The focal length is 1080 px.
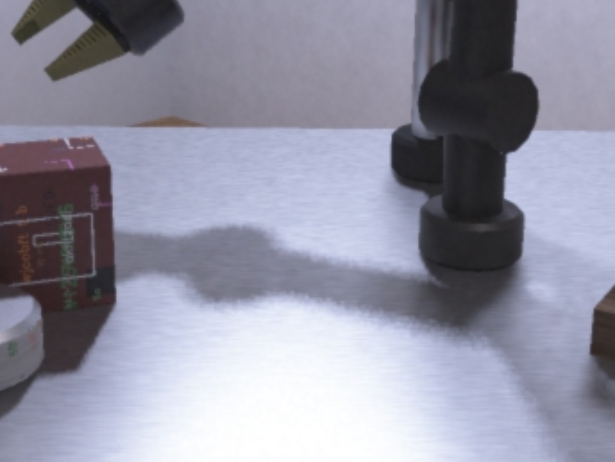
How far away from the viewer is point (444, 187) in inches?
29.86

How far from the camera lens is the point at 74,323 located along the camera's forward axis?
667 millimetres

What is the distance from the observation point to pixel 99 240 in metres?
0.68

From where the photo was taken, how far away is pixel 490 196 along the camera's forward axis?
0.74 m

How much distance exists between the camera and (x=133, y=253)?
0.77 meters

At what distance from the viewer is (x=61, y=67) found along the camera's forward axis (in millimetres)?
821

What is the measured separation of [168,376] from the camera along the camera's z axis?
1.988 ft
